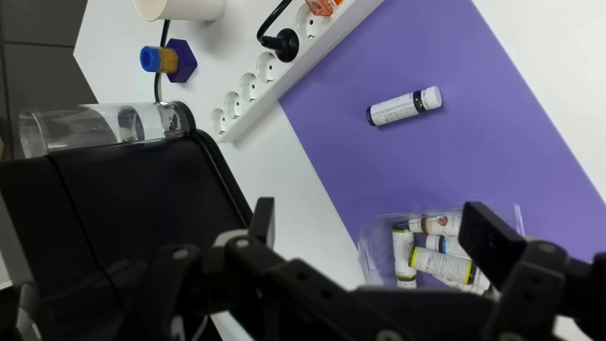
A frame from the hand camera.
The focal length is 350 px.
Say the depth of the point at x=276, y=74. Answer in mm. Leave out the unit.
458
What's the depth of the point at x=125, y=303 in this frame? Answer in mm. Leave out the unit.
392
i need the depth for the point at x=87, y=13
Answer in mm. Leave out the unit.
783
Quick sanity check: the point at x=237, y=108 more than 1000 millimetres out from the camera?
no
Which is nearer to the camera, would you say: the point at x=72, y=250 or the point at x=542, y=201?
point at x=542, y=201
How far would I have to move to get from the point at x=125, y=303 to the point at x=276, y=74 in a straight line? Answer in mm. Leave out the unit.
329
